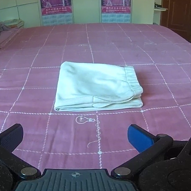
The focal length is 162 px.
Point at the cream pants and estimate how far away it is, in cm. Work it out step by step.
Location: (97, 87)
Edge pixels: (56, 86), (142, 88)
Apparent size = sqrt((142 - 56)**2 + (88 - 86)**2) = 86 px
Actual size ~ 30.1 cm
Depth = focal length * actual size / apparent size = 162 * 30.1 / 86 = 56.7 cm
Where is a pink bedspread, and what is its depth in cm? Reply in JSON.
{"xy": [172, 59], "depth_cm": 76.1}
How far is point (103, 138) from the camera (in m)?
0.408
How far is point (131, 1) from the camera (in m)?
1.741
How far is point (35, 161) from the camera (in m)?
0.372
